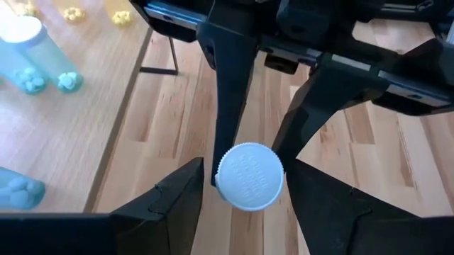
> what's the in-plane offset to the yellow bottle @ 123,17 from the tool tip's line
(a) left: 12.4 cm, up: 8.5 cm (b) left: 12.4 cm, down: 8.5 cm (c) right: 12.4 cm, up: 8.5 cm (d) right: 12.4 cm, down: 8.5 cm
a
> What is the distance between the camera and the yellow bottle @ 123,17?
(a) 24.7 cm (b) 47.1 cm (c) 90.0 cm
a
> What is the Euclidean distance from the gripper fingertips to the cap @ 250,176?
2.1 cm
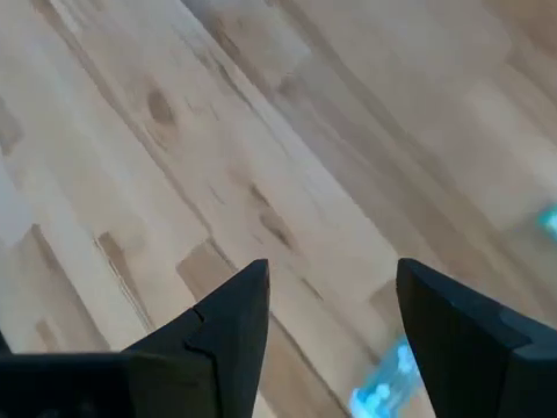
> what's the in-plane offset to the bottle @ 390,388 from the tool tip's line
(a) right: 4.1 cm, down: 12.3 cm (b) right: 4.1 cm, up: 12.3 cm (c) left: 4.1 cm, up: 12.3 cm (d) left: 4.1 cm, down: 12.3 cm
a
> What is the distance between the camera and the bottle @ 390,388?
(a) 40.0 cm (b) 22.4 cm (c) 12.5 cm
b
